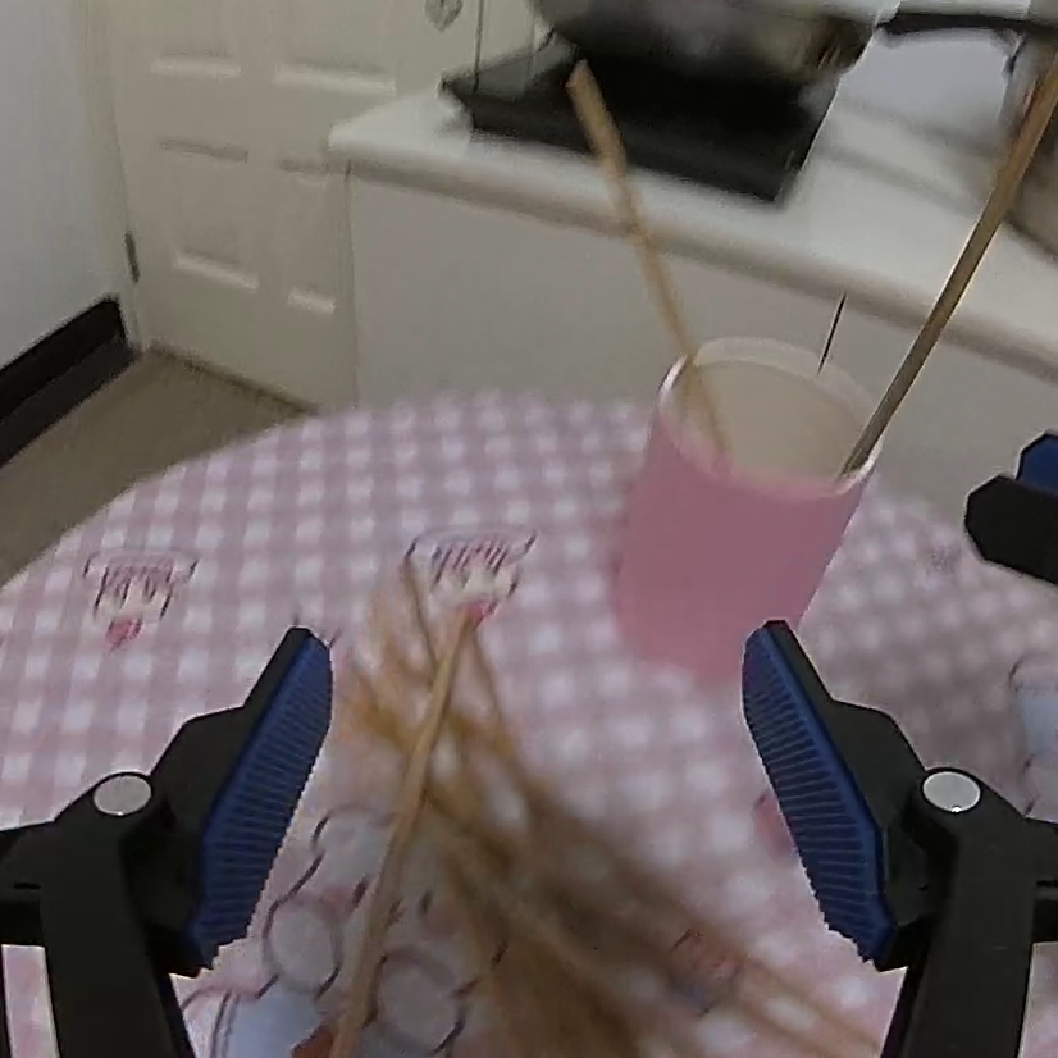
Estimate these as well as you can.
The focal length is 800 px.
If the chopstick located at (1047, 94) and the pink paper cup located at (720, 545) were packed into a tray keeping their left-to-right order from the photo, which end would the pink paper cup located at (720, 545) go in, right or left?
left

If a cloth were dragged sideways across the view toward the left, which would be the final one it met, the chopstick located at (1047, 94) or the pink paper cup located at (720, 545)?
the pink paper cup

